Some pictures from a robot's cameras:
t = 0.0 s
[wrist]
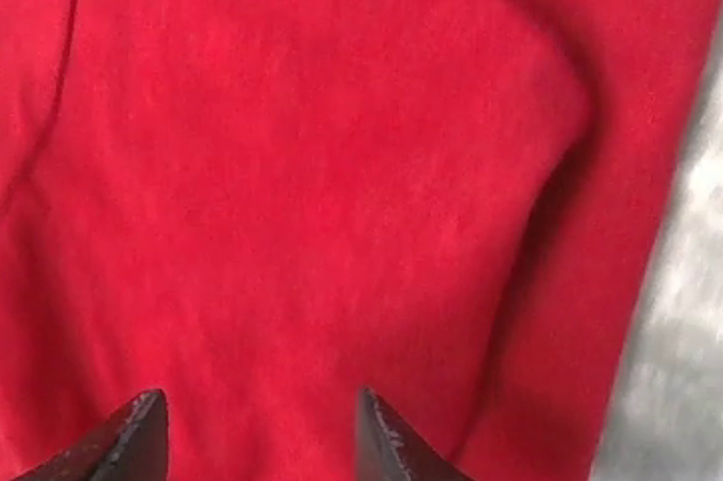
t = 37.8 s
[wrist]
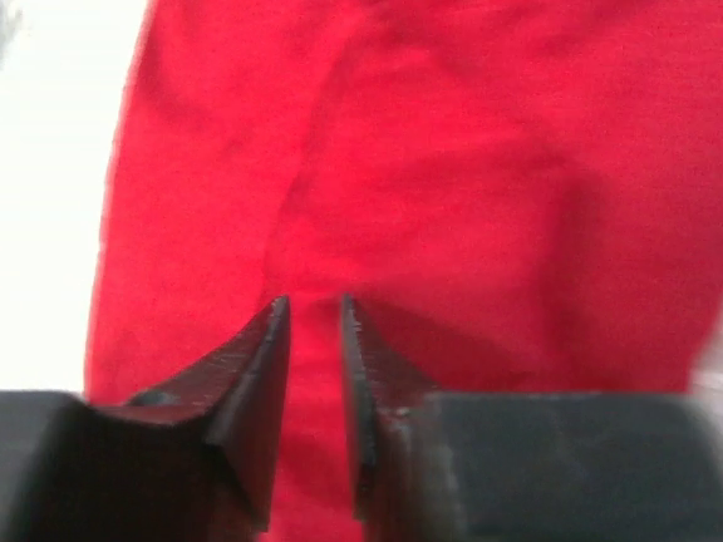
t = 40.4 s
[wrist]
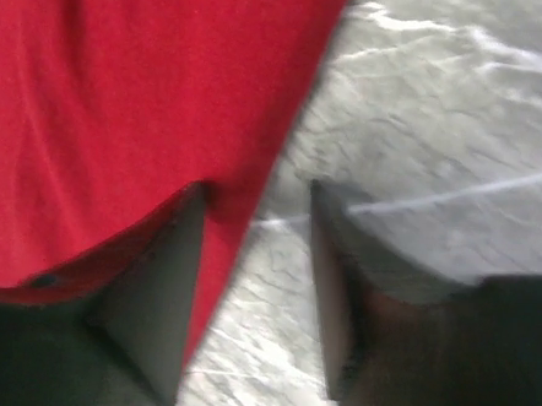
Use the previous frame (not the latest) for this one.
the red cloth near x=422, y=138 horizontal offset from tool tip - Right: 4 centimeters.
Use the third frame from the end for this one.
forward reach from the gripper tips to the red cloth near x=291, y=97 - 7 centimeters.
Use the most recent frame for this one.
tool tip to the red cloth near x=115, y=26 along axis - 4 centimeters.
